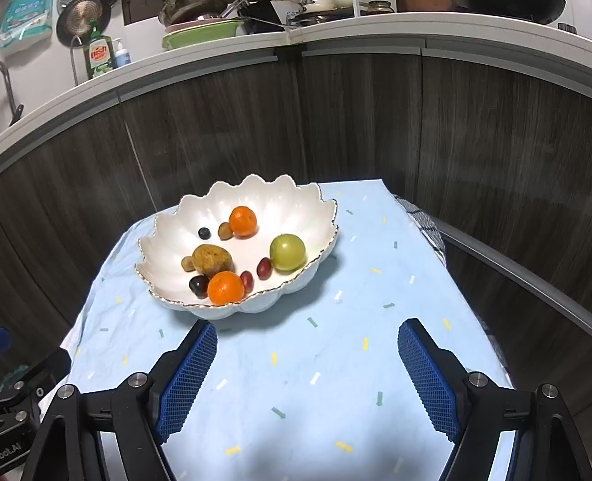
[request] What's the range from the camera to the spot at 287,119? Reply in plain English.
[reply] About 28 inches.
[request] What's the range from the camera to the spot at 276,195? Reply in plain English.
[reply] About 18 inches.
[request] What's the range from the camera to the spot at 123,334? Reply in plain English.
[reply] About 12 inches.
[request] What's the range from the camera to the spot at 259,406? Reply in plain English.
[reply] About 9 inches.
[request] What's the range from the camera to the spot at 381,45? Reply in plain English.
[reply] About 16 inches.
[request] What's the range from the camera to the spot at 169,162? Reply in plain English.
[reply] About 23 inches.
